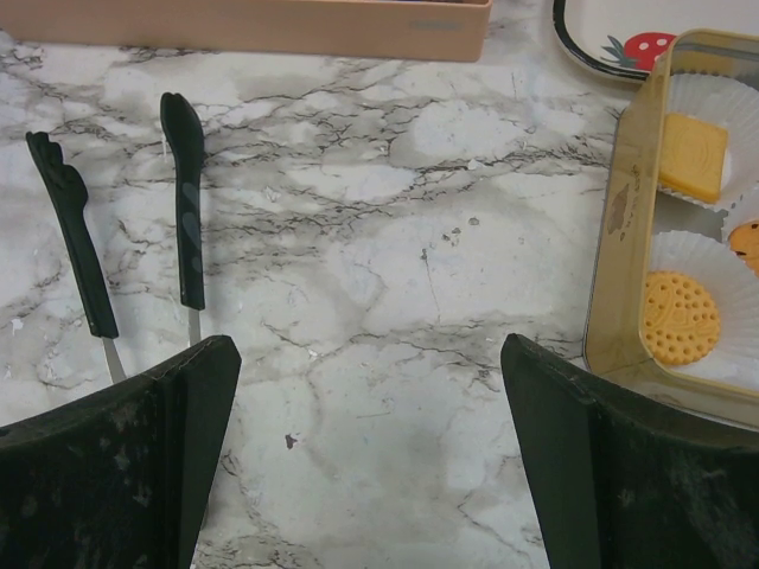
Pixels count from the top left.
**Please report the left/right offset of the gold tin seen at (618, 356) from the gripper. (Unit: cm) Format: JSON Count right as positive.**
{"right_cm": 11.3}

**Please report the left/right offset of the white paper cup seen at (696, 255) from the gripper. (Unit: cm) Format: JSON Count right as positive.**
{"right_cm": 16.6}

**Along the approach vector, what's the offset from the TCP to the gold tin (cm)? Format: JSON**
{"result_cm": 3.0}

